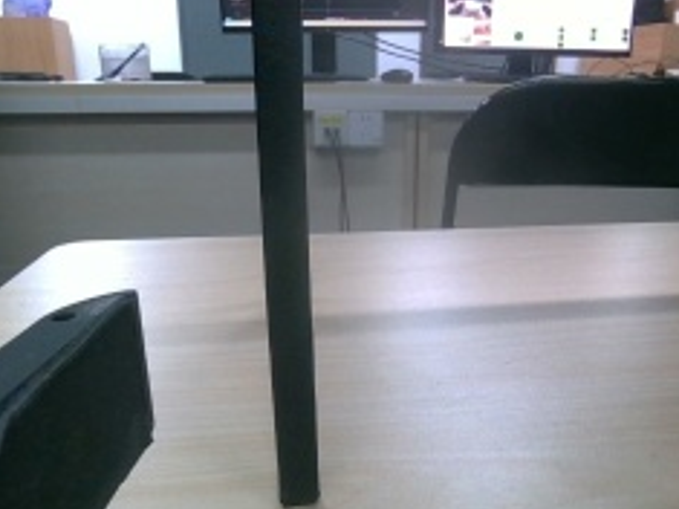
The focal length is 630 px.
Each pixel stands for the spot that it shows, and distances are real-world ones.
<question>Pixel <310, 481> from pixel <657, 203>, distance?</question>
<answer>About 65.3 in apart.</answer>
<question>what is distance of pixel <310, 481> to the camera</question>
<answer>Somewhere near 7.8 in.</answer>
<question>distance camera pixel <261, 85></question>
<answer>I'd estimate 6.5 in.</answer>
